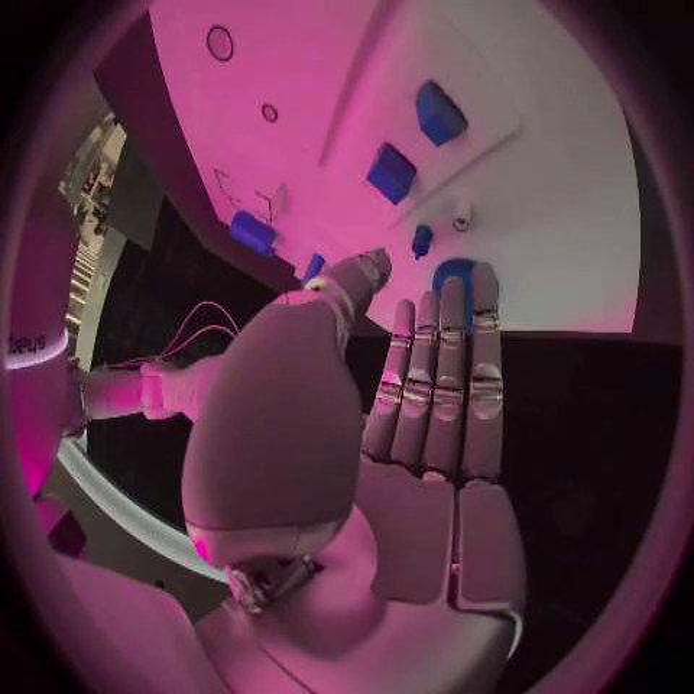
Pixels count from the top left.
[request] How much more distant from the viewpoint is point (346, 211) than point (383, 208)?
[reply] About 0.022 m
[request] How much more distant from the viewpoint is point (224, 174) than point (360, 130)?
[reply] About 0.049 m
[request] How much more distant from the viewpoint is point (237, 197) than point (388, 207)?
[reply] About 0.038 m
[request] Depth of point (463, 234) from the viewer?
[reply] About 0.117 m
